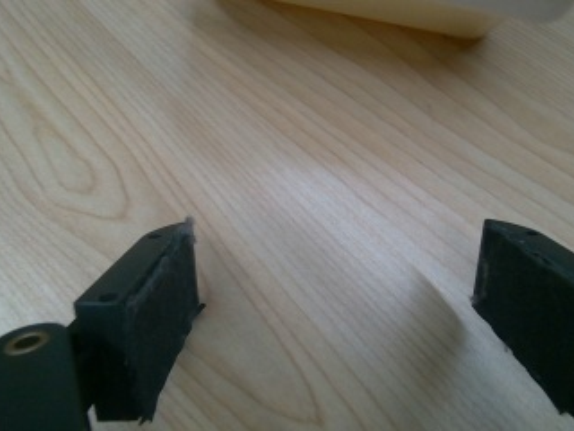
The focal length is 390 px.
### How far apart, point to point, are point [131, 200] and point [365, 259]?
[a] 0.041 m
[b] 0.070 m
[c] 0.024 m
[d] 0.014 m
[b] 0.070 m

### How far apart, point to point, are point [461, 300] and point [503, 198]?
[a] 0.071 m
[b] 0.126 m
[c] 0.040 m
[c] 0.040 m

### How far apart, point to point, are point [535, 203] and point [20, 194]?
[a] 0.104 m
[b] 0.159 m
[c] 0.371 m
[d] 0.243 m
[b] 0.159 m

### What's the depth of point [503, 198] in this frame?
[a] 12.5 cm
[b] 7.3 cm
[a] 12.5 cm

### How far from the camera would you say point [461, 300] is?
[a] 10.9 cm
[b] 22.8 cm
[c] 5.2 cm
[a] 10.9 cm

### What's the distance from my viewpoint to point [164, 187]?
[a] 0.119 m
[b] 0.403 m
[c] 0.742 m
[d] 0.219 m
[a] 0.119 m

